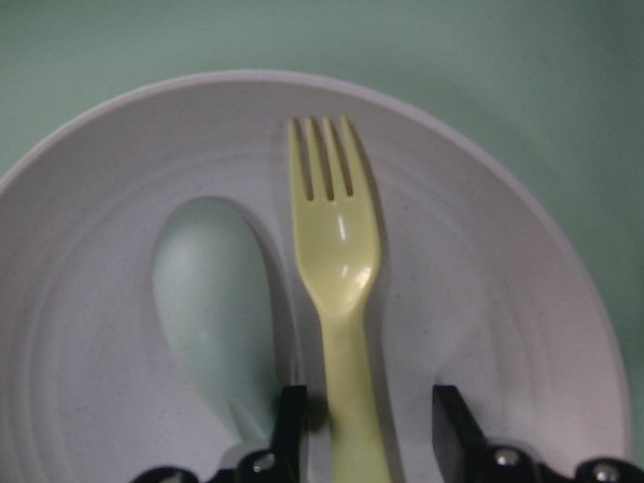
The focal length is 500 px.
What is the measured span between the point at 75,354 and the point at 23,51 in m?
0.102

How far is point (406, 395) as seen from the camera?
6.08 inches

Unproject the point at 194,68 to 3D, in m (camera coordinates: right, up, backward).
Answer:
(-0.041, 0.055, -0.159)

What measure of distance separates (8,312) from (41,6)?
0.099m

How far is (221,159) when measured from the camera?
0.492 feet

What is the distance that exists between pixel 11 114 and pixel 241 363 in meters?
0.114

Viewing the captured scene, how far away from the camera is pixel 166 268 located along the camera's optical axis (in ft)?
0.496

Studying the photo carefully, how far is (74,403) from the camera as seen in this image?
0.543 ft

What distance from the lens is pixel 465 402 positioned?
0.152 metres

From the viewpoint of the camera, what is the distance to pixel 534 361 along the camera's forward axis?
0.466ft

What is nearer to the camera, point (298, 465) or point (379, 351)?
point (298, 465)

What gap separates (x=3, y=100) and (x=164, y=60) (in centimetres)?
5.8

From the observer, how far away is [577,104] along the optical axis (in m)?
0.146

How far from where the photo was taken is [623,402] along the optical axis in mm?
125

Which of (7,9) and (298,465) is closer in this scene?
(298,465)

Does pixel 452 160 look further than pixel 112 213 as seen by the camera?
No

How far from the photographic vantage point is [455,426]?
0.427ft

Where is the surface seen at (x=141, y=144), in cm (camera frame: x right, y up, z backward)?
(-5.2, 2.8, -14.4)

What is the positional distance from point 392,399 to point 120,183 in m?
0.106

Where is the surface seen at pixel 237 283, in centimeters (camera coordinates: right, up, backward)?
(-2.4, -1.2, -14.5)

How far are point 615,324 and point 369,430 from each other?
0.265 ft
